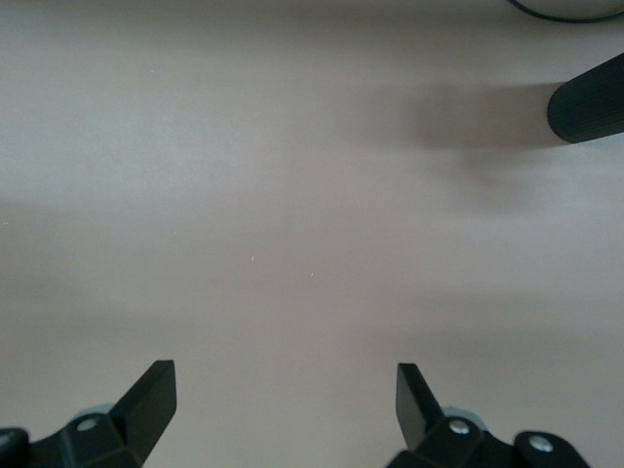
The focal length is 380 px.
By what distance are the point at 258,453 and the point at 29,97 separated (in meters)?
0.693

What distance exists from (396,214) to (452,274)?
13.3cm

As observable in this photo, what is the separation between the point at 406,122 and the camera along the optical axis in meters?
0.585

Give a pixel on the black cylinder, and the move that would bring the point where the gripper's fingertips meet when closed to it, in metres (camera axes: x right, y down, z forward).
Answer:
[588,101], offset (0.357, -0.229, 0.308)

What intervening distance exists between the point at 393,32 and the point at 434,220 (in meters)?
0.297

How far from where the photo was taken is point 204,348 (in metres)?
0.622

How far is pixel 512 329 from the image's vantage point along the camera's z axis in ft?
1.990

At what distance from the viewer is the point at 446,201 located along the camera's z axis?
0.593 m

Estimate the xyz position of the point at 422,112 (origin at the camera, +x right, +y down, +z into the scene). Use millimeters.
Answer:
(168, -191, 583)

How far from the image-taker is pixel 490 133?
583 mm

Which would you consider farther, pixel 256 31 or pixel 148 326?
pixel 148 326

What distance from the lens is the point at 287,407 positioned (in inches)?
24.67

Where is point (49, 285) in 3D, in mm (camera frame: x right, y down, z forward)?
(-440, 82, 620)

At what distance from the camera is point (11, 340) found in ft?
2.063

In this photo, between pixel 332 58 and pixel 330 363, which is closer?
pixel 332 58

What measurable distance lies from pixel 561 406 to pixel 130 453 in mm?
723

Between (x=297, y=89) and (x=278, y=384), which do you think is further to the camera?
(x=278, y=384)

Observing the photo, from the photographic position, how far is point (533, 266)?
23.53 inches
